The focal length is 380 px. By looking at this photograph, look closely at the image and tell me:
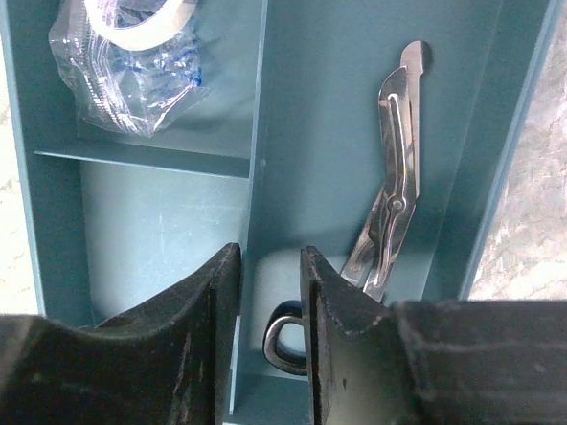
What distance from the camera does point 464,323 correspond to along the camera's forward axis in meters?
0.033

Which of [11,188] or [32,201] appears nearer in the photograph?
[32,201]

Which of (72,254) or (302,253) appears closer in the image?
(302,253)

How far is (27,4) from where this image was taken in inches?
4.42

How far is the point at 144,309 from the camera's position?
0.278 ft

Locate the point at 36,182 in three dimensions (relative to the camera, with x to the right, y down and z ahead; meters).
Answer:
(-0.085, -0.010, 0.128)

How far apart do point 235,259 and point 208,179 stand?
0.037 metres

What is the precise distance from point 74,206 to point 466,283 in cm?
15.1

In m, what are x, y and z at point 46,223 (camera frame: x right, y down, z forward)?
(-0.086, 0.004, 0.136)

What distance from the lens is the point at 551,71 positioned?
0.125 meters

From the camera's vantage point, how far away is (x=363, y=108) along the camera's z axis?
0.134 meters

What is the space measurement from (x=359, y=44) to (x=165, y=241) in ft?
0.358

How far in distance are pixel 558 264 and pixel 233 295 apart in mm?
129

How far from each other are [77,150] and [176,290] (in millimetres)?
72

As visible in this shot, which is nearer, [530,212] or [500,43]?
[500,43]

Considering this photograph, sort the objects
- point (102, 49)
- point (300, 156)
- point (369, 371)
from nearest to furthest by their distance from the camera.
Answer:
point (369, 371) < point (102, 49) < point (300, 156)

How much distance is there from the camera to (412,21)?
0.402ft

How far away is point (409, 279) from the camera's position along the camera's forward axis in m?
0.157

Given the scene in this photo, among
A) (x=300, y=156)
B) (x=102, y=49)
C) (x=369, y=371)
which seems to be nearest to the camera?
(x=369, y=371)

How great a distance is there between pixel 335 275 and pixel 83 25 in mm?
108

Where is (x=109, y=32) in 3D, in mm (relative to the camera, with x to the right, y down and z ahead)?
(-53, -55, 113)

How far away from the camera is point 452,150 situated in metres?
0.136

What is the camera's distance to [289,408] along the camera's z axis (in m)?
0.167
